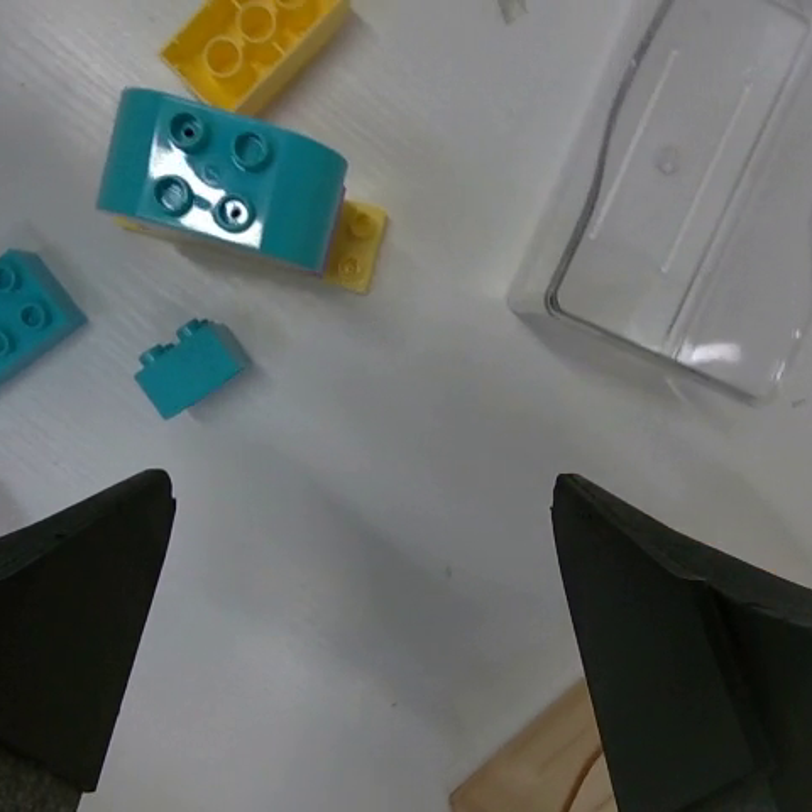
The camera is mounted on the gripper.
Prompt: What distance along the pointing axis separates the jaws from the yellow lego at (x=357, y=241) in centimetres?
Response: 11.9 centimetres

Prompt: For alignment with the yellow lego at (x=357, y=241), what lateral step should the arm take in centimetres?
Response: 0.5 centimetres left

